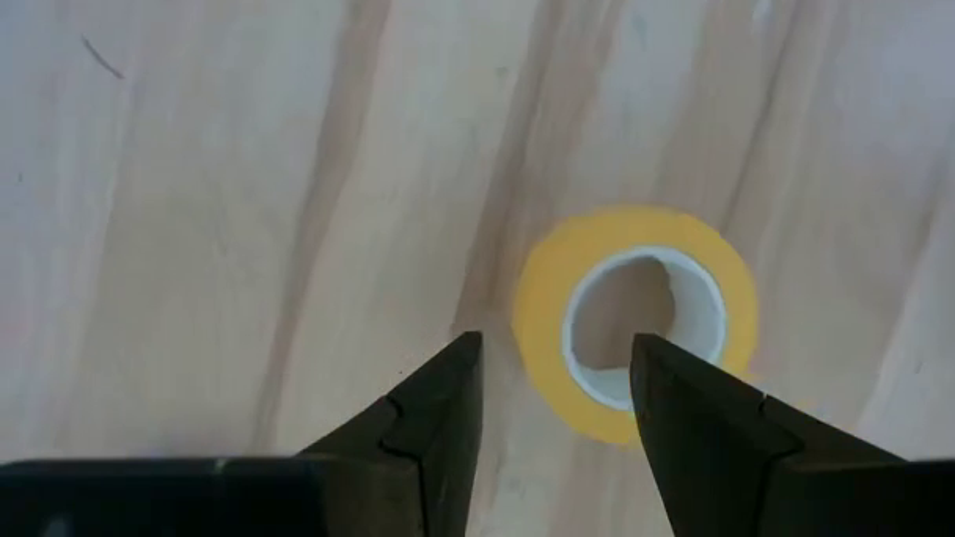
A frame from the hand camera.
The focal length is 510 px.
Relative to the jaws and in their own frame, the yellow tape roll at pixel <613, 237> is 2 cm right, 2 cm up and 2 cm forward.
